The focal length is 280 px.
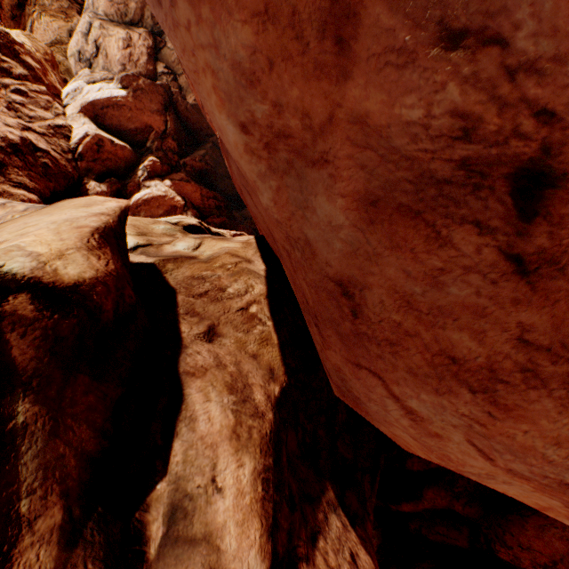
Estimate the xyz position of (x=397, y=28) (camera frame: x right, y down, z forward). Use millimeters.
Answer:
(707, -1593, 1773)

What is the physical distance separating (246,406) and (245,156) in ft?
13.4

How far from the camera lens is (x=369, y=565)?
238 inches

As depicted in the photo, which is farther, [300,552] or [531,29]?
[300,552]

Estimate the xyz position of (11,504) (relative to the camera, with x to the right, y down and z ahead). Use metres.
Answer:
(-2.78, 2.24, 2.90)

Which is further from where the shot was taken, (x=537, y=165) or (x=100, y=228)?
(x=100, y=228)

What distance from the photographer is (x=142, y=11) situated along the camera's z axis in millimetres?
25312

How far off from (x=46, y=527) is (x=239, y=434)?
8.01 feet

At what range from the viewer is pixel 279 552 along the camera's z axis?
14.1 ft

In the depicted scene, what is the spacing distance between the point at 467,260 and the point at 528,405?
163 centimetres

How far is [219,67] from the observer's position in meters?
2.96

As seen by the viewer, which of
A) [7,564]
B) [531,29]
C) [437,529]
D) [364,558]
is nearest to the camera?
[531,29]

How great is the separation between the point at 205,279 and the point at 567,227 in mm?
6303

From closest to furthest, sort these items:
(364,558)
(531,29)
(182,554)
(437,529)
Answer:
(531,29)
(182,554)
(364,558)
(437,529)

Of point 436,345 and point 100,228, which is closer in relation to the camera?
point 436,345

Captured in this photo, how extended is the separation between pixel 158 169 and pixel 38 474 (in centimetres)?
1998

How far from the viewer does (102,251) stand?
4.34 m

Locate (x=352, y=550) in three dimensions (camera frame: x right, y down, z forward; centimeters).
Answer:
(142, 556, 594)

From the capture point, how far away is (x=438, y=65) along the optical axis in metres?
1.80

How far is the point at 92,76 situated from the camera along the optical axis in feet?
71.0

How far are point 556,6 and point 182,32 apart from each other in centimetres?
322

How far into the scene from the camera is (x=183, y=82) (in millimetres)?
28156

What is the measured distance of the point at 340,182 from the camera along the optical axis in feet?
10.0
